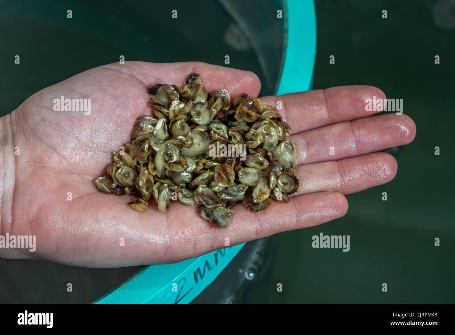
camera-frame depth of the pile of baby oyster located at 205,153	26.7 cm
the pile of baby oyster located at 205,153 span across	8.2 cm
